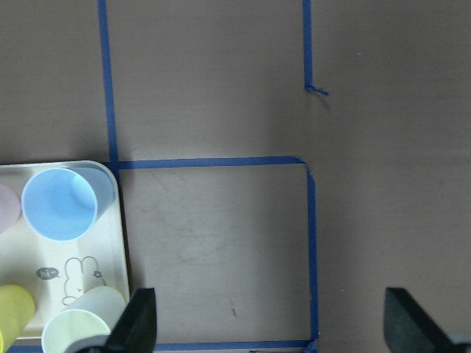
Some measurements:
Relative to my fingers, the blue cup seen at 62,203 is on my left.
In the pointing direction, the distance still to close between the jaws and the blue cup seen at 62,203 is 277 mm.
